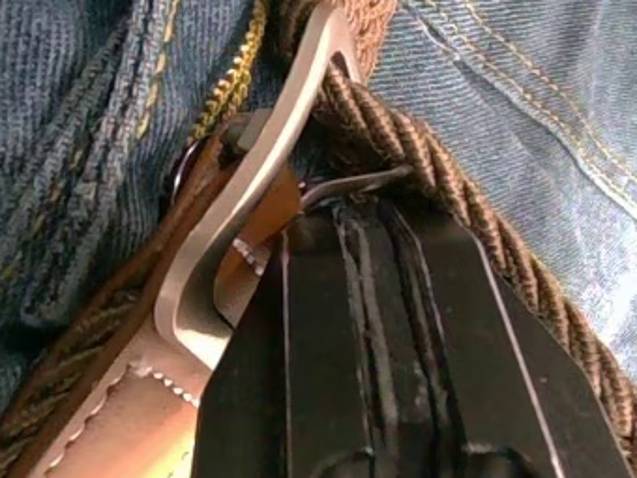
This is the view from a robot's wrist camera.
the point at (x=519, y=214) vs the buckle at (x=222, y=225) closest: the buckle at (x=222, y=225)
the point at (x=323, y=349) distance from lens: 6.5cm
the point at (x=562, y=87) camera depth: 15.4cm
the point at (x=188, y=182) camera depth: 8.9cm
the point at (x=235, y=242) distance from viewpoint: 8.7cm
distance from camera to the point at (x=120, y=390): 8.5cm
